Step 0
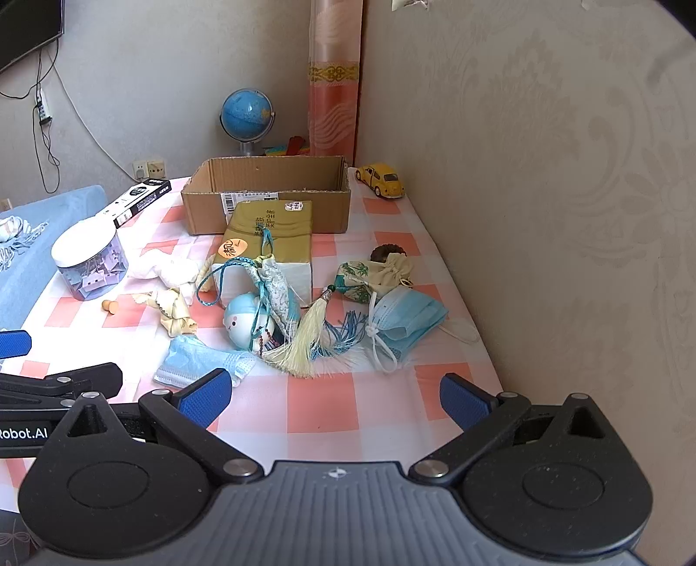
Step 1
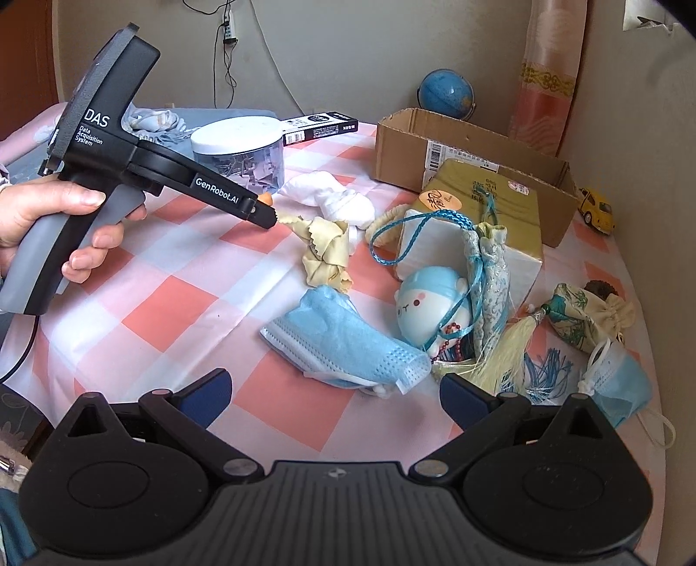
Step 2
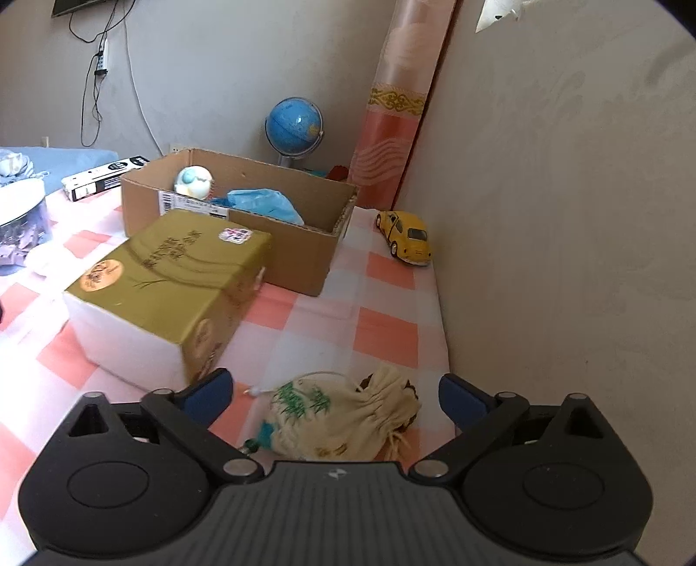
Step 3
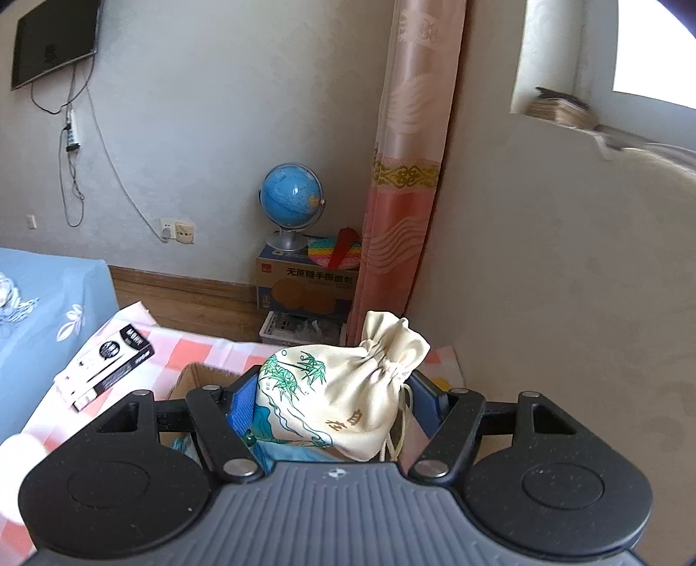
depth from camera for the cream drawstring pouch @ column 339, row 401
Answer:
12.1 cm.
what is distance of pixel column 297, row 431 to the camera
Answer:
11.3 cm.
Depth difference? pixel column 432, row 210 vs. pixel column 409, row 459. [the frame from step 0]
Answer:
23.1 cm.
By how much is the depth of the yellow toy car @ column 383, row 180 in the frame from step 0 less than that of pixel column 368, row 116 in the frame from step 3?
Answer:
44.3 cm.
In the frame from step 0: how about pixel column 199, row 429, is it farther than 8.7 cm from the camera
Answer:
No.
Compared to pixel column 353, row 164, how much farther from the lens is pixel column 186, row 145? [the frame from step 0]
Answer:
21.1 cm.
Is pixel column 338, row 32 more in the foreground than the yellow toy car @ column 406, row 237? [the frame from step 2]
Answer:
No.
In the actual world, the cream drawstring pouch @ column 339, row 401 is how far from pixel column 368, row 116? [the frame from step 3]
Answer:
106.7 cm.
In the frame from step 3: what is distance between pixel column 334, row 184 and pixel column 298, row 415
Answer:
108.8 cm.
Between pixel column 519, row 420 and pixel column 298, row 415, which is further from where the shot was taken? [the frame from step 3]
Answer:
Pixel column 298, row 415.
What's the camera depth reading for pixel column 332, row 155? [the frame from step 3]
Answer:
104.9 cm.
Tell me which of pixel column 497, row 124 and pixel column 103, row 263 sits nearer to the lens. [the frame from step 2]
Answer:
Pixel column 103, row 263.
